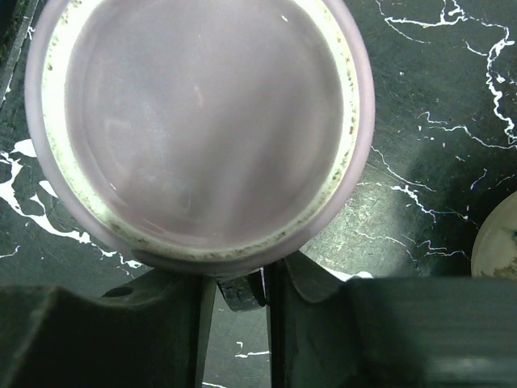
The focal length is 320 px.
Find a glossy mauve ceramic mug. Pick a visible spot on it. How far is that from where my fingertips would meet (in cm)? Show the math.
Where the fingertips would meet: pixel (241, 232), depth ≈ 14.9 cm
Glossy mauve ceramic mug: pixel (202, 128), depth ≈ 7.3 cm
Ahead = object depth - fingertip depth = 7.3 - 14.9 = -7.6 cm
Right of the fingertips ≈ -0.5 cm
Down from the fingertips ≈ -3.2 cm
Straight-line distance = sqrt(ahead^2 + right^2 + down^2) = sqrt((-7.6)^2 + (-0.5)^2 + (-3.2)^2) = 8.3 cm
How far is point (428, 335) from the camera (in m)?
0.031
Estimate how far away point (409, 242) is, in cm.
17.7
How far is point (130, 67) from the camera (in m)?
0.069
